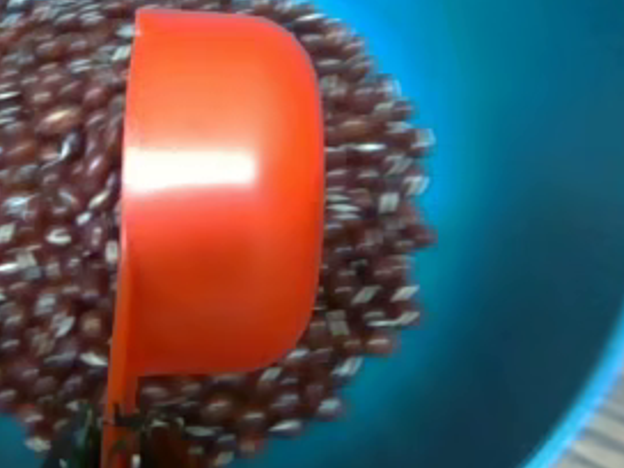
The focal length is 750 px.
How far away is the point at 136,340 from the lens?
103 mm

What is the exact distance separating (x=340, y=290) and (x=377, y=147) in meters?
0.035

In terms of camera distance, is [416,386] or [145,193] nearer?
[145,193]

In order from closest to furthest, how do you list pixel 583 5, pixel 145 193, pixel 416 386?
pixel 145 193 → pixel 583 5 → pixel 416 386

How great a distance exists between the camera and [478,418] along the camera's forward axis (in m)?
0.138

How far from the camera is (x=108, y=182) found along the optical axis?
0.163 metres

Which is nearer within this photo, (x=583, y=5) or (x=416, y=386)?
(x=583, y=5)

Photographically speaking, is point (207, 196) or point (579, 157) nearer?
point (207, 196)

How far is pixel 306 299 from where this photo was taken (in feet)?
0.363

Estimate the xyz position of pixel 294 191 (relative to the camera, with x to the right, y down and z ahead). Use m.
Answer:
(-0.003, -0.006, 0.103)

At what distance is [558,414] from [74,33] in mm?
133

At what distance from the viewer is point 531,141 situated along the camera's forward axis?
0.158 meters

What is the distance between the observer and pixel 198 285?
4.00 inches

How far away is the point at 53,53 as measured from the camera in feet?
0.566

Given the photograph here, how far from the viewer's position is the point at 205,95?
10.1 cm

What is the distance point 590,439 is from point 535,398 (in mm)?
108

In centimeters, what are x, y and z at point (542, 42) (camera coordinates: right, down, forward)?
(4.2, -3.7, 15.3)

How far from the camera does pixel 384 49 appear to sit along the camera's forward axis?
187mm

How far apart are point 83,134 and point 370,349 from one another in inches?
3.17

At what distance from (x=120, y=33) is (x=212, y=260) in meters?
0.099

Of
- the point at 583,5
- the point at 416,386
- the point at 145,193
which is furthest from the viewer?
the point at 416,386

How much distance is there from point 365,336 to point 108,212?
63mm

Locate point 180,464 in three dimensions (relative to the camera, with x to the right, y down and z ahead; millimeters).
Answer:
(-14, 25, 80)
